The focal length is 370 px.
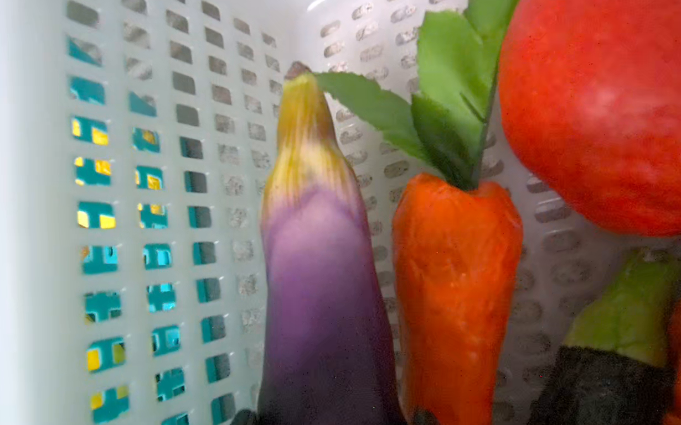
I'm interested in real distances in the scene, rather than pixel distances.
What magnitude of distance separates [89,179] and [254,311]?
0.058 m

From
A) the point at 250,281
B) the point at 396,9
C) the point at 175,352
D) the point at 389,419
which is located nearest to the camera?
the point at 389,419

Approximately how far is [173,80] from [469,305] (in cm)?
10.8

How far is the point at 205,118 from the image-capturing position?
0.122 metres

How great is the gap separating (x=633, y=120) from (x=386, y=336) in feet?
0.200

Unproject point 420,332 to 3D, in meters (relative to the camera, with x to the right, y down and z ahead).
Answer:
(0.022, 0.031, 0.102)

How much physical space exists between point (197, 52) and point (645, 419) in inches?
6.31

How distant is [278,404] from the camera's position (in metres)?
0.075

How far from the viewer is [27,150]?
82 mm

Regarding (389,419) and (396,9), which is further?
(396,9)

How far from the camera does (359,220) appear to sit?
0.088m

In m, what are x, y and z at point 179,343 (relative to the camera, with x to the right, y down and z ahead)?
(-0.043, 0.033, 0.098)

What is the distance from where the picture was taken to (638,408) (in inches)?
3.59

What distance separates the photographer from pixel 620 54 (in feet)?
0.220

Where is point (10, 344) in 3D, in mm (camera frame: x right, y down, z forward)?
(-67, 25, 73)

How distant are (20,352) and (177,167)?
2.21 inches

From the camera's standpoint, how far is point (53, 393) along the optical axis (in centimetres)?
7.5

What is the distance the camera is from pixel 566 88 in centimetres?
7.5

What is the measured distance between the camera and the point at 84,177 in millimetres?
89

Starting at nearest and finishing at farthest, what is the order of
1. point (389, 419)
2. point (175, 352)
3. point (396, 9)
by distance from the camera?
point (389, 419) < point (175, 352) < point (396, 9)

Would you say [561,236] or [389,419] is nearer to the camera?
[389,419]

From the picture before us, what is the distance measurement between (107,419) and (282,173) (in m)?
0.065
